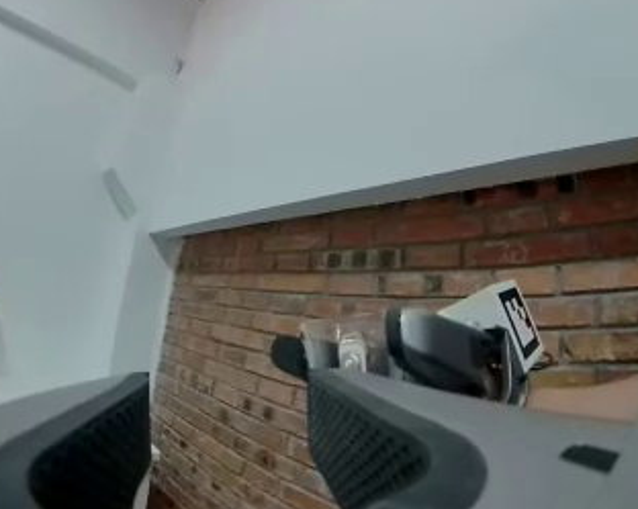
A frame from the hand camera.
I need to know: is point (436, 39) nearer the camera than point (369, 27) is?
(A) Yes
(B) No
A

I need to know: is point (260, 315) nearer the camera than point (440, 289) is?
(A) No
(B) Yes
A

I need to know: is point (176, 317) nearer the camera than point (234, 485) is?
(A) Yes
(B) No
B

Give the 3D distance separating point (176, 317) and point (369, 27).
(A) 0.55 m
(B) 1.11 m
B

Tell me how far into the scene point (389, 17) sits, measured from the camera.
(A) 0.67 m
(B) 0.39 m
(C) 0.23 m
A

